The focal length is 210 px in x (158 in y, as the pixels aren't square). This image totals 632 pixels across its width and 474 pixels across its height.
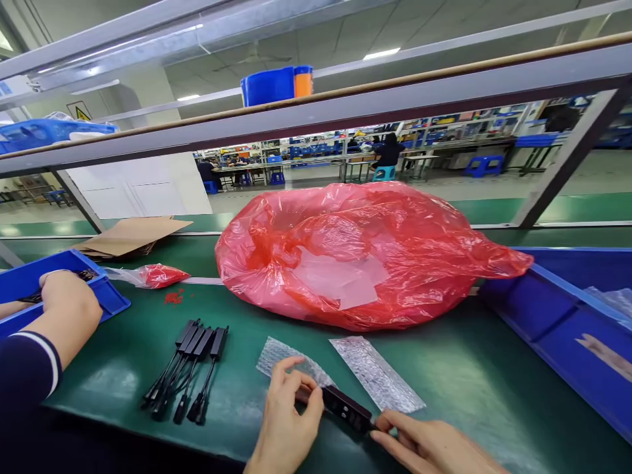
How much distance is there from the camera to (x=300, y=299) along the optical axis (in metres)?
0.47

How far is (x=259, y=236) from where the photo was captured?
436 millimetres

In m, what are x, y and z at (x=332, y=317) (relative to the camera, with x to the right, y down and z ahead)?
(0.029, 0.221, 0.461)

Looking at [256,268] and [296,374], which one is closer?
[296,374]

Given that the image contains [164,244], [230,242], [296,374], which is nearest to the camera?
[296,374]

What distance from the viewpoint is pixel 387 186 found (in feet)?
2.55

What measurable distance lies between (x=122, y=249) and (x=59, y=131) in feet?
1.89

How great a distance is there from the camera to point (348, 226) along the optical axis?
0.47m

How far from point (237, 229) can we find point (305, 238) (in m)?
0.25

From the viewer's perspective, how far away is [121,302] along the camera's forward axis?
1.528ft

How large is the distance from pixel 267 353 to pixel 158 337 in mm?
315

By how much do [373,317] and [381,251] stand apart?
189 millimetres

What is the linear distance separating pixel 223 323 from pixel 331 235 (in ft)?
1.27

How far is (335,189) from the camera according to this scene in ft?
2.77

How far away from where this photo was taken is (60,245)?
870mm

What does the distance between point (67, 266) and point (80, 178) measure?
2376 mm

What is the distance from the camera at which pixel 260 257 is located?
0.48m

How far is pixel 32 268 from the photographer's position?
0.44 m

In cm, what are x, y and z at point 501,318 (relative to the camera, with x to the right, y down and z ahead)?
(37.6, 23.4, 59.8)

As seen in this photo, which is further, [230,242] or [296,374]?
[230,242]

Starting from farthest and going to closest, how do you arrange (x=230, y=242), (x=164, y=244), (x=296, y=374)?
(x=164, y=244), (x=230, y=242), (x=296, y=374)

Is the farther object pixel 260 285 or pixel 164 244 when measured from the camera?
pixel 164 244

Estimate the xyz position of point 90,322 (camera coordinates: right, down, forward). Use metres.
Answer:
(-0.387, 0.204, 0.260)
